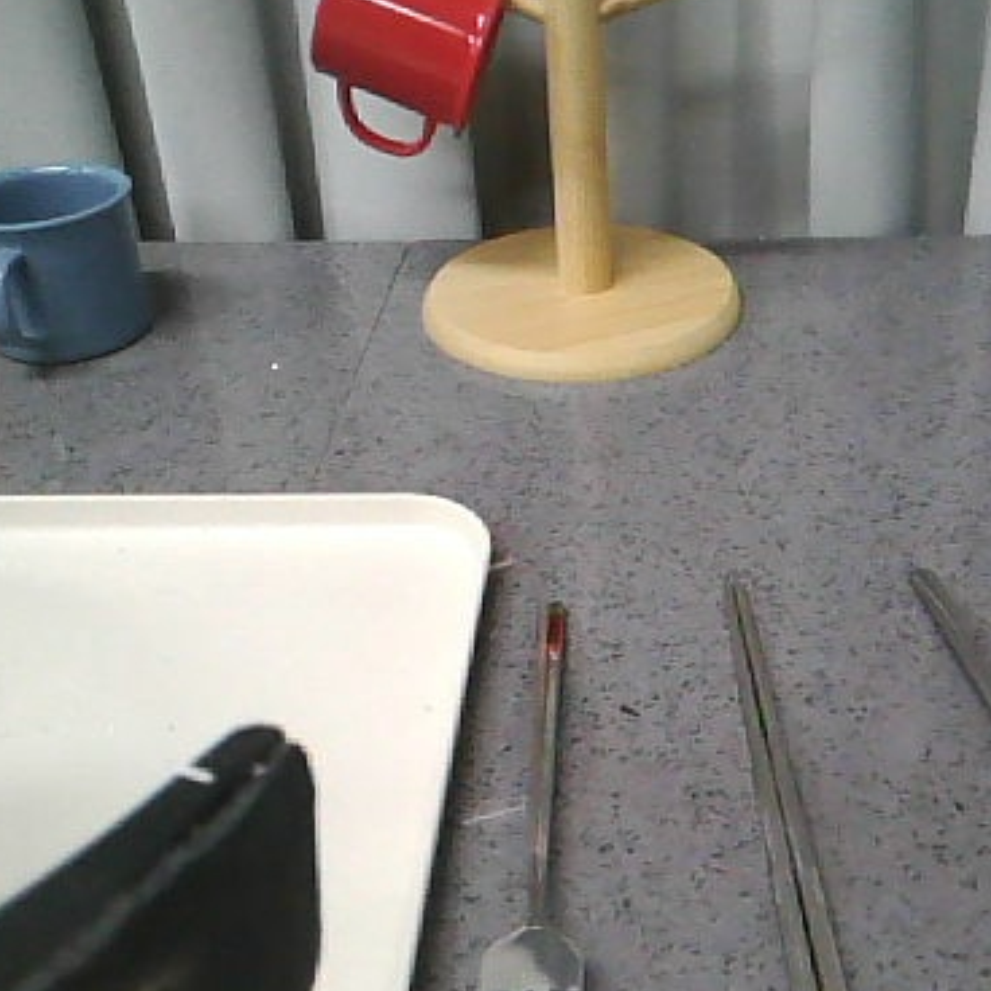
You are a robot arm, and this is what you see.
Question: Which object has less sideways clearance from the picture's left border, the thin metal utensil at (x=793, y=849) or the slim metal utensil handle at (x=553, y=628)?
Answer: The slim metal utensil handle.

Question: Measuring in pixels up from the bottom edge of the photo, is the thin metal utensil at (x=793, y=849) at a greater height than the slim metal utensil handle at (x=553, y=628)?
Answer: No.

Question: If the arm must grab whichever item is horizontally nearer the left edge of the image, which does it take, the slim metal utensil handle at (x=553, y=628) or the thin metal utensil at (x=793, y=849)?
Answer: The slim metal utensil handle.

Question: Pulling the tray at (x=44, y=653) toward the side edge of the photo it's closest to: right or left?
Answer: Left.

